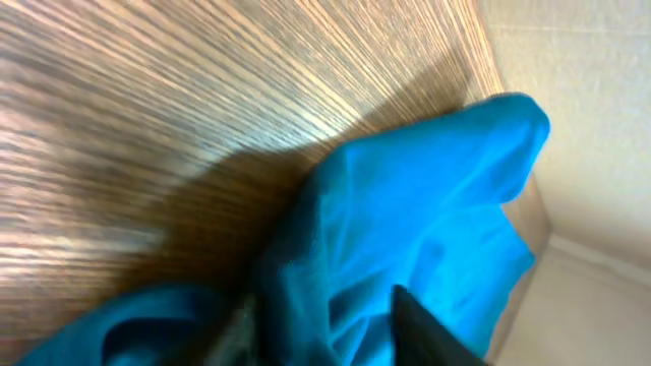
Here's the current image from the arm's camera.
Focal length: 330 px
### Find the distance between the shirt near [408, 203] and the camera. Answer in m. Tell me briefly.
0.159 metres, roughly.

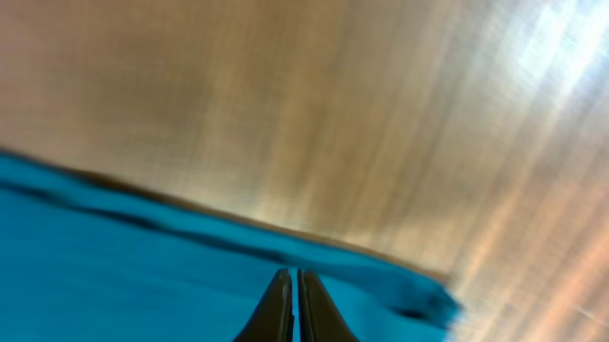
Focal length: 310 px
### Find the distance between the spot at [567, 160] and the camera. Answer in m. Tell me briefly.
0.098 metres, roughly.

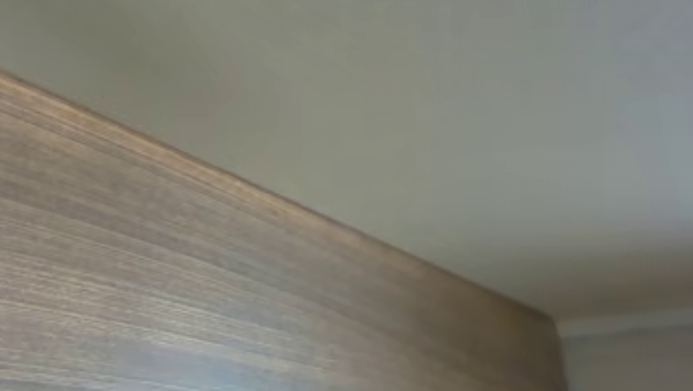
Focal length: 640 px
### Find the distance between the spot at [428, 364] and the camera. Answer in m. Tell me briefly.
0.776 metres, roughly.

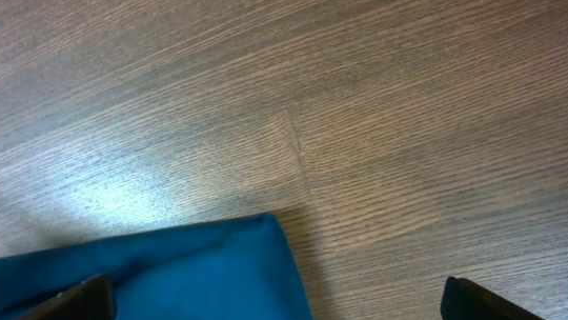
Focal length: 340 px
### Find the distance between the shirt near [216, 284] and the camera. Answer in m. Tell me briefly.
0.229 metres, roughly.

